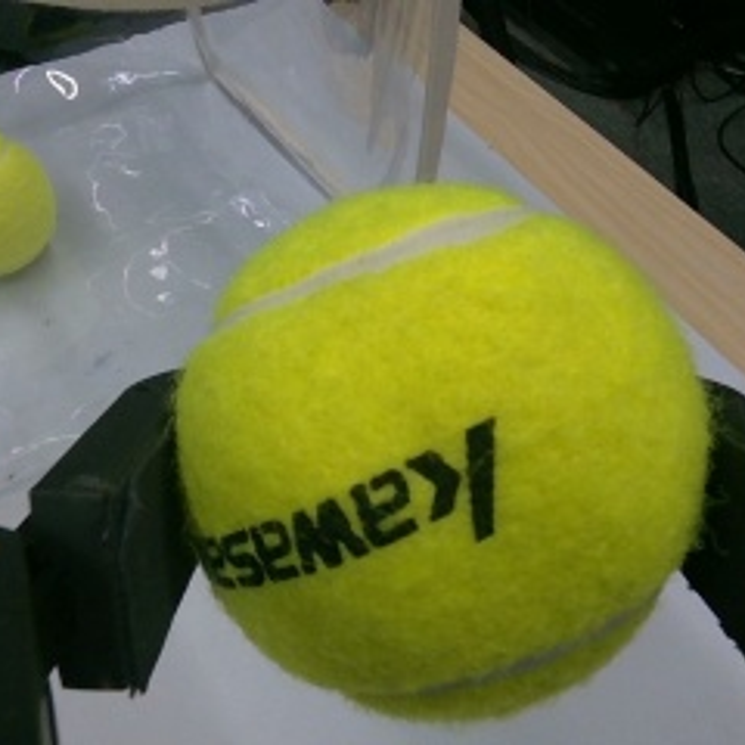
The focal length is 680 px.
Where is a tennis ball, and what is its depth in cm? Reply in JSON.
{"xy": [445, 401], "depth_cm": 6.4}
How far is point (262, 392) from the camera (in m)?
0.069
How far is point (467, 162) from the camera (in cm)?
40.6
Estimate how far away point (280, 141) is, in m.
0.399
